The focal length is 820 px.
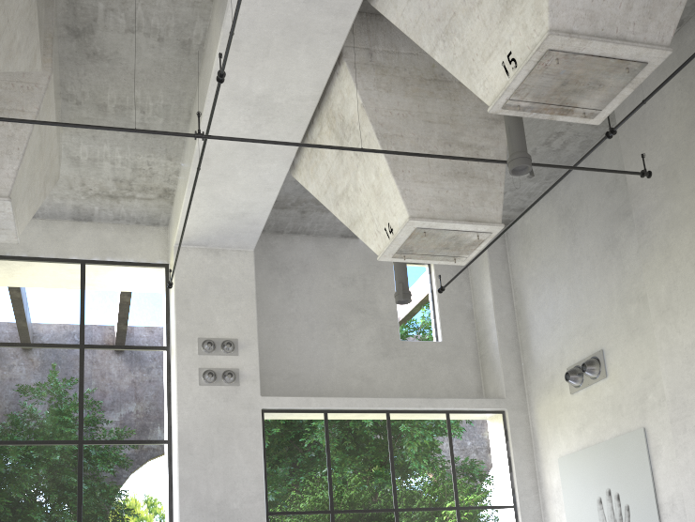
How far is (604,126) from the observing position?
13.5 m

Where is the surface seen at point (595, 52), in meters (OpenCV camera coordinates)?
(2.07, -1.72, 7.40)

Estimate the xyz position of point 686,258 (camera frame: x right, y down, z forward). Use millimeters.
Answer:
(4326, -5, 10874)

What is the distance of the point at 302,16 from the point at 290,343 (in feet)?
22.8

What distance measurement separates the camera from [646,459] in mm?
11779

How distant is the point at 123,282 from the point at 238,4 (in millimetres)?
23557

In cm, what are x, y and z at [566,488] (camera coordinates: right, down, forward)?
(370, 380, 1360)

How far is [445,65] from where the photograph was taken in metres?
8.59

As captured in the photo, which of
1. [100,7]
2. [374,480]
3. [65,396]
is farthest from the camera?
[374,480]

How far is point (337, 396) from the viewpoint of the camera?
1491 cm

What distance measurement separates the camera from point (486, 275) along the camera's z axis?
16.2 metres

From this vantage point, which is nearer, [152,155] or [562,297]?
[152,155]

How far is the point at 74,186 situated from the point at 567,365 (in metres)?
8.76

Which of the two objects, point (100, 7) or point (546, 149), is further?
point (546, 149)

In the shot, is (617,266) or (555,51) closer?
(555,51)

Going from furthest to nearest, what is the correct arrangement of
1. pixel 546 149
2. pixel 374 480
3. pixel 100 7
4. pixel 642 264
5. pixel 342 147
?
pixel 374 480
pixel 546 149
pixel 642 264
pixel 100 7
pixel 342 147

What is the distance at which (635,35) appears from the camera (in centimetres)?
739

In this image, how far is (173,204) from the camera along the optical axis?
47.8ft

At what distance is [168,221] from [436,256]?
249 inches

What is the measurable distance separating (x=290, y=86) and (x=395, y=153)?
184 cm

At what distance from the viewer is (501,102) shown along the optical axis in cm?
795

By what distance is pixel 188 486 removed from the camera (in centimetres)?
1268

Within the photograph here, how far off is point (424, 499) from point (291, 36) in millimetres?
25878
